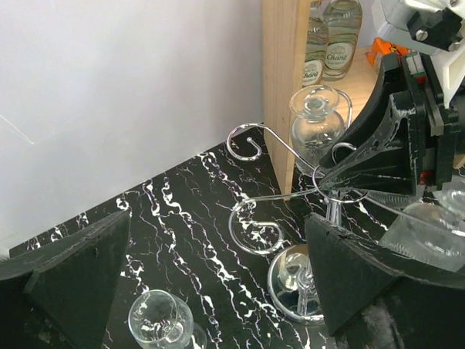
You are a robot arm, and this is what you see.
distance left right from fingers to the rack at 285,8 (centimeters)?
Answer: 8.7 centimeters right.
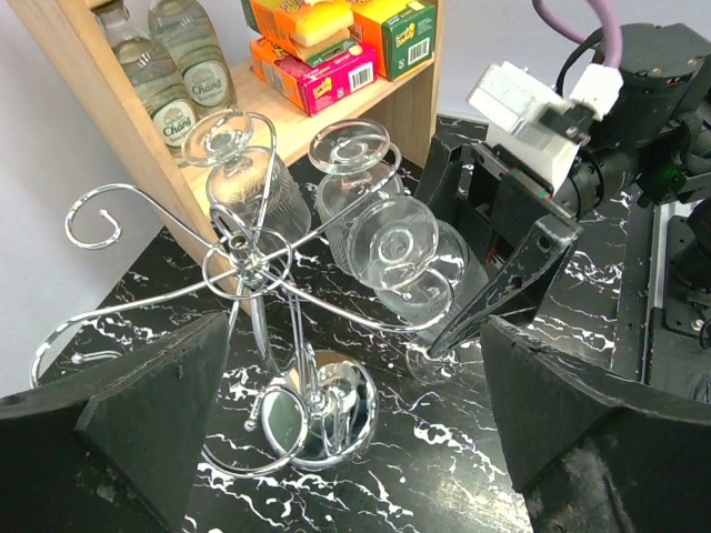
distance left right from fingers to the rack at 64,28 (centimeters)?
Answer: 20.1 centimeters left.
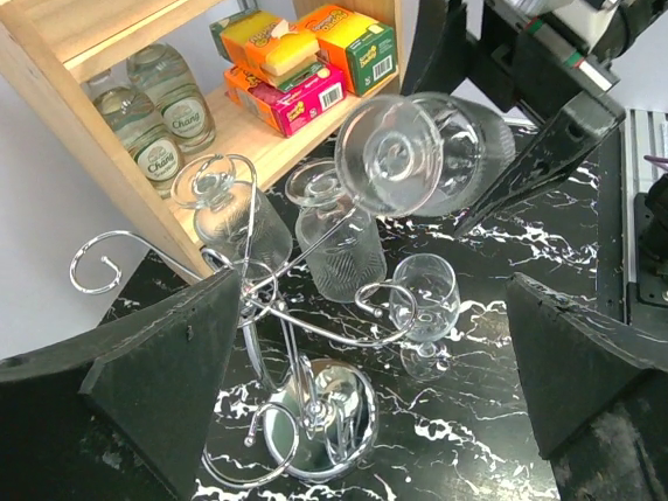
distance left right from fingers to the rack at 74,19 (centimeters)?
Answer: 21.3 centimeters left.
